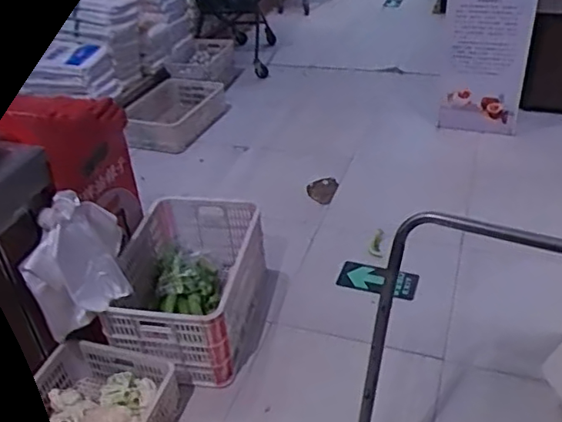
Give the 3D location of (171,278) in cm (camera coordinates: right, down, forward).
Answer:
(-37.1, 22.8, 192.6)

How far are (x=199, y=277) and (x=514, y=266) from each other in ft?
3.549

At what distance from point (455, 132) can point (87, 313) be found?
1913 millimetres

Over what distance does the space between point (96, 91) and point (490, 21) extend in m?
1.878

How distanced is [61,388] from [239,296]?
23.09 inches

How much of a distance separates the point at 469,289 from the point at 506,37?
1.268 meters

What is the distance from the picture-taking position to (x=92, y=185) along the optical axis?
1.740 m

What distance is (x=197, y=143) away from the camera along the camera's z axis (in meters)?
2.789

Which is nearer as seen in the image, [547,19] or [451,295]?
[451,295]

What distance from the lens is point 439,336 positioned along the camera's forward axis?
1.862 metres

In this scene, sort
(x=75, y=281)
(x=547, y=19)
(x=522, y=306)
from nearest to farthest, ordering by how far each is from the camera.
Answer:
(x=75, y=281) → (x=522, y=306) → (x=547, y=19)

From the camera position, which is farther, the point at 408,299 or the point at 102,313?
the point at 408,299

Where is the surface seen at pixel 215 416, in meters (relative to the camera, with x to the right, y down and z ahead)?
(-0.197, 0.615, 1.708)

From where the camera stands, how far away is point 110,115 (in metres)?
1.641

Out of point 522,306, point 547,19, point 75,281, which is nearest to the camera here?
point 75,281

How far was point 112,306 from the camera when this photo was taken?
1615 mm

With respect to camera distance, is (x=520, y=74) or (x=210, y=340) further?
(x=520, y=74)

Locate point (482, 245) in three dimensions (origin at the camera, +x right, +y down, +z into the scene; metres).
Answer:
(0.722, 0.123, 2.043)

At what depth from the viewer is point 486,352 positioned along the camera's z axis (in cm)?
180.0

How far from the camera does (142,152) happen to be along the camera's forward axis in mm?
2742

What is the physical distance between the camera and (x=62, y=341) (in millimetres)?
1648

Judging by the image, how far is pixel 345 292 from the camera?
2018 mm

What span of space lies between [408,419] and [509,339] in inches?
17.95
